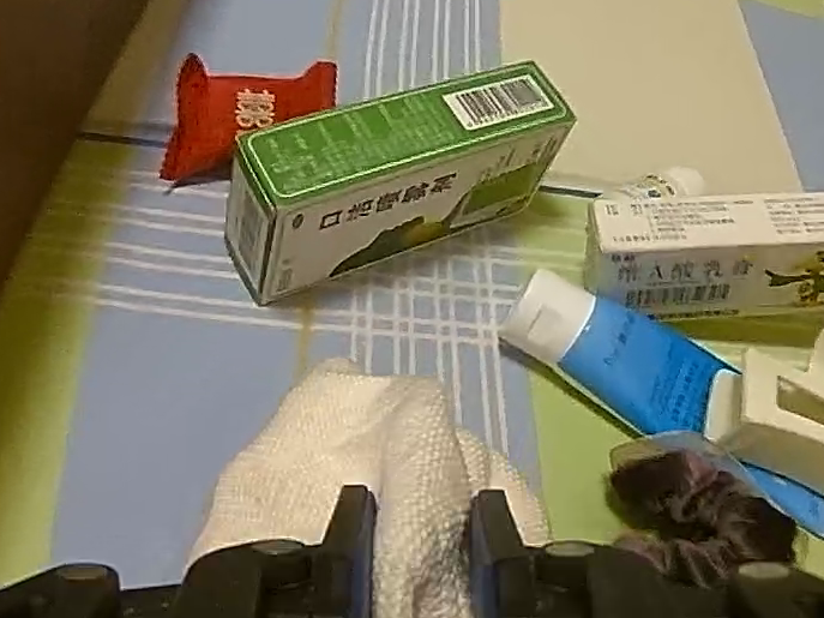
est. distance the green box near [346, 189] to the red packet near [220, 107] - 0.078 m
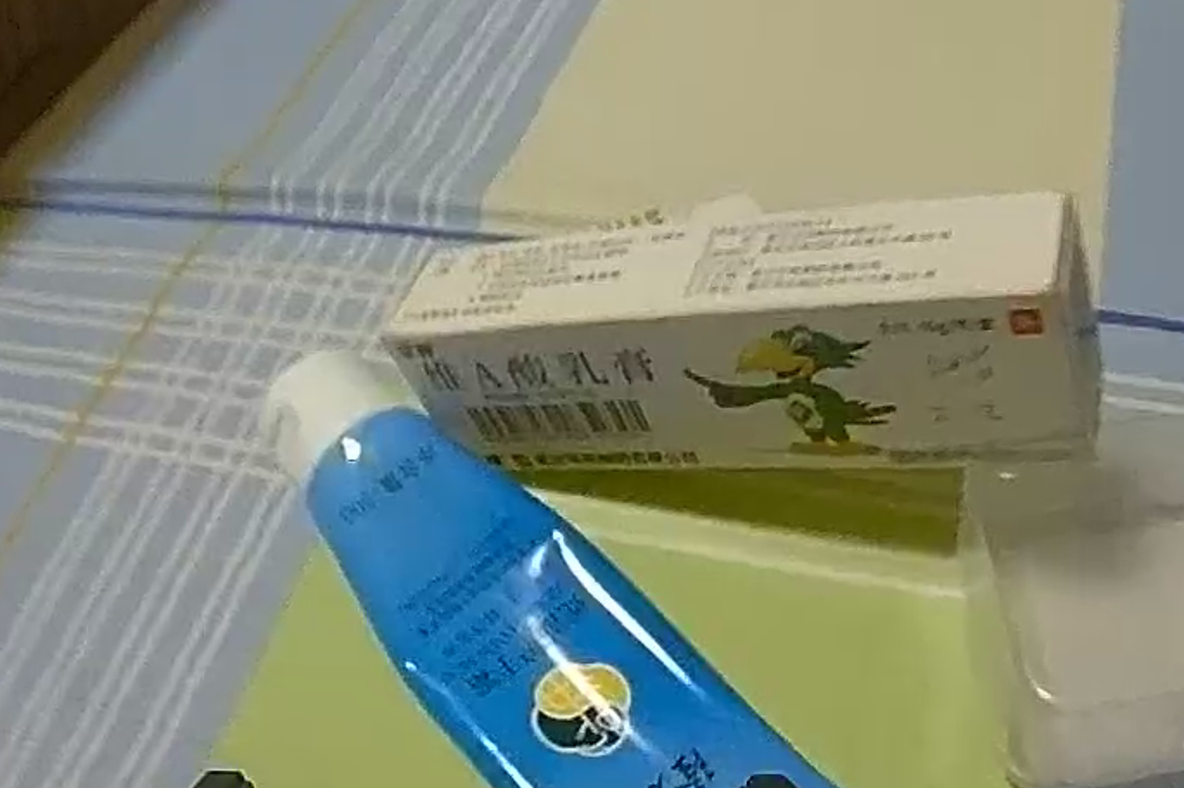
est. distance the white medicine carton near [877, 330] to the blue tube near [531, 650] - 0.081 m
